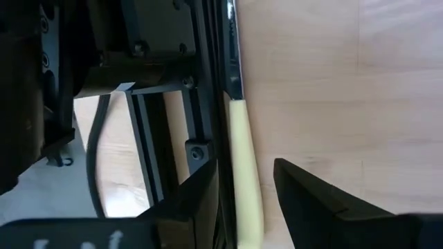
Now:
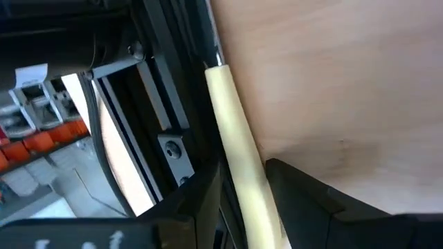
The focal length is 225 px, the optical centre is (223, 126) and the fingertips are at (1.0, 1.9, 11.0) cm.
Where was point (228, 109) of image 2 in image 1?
[240, 131]
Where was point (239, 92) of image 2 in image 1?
[250, 119]
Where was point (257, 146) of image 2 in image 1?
[257, 159]
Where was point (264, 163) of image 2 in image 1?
[259, 172]
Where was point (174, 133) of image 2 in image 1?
[201, 141]
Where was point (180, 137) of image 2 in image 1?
[206, 145]
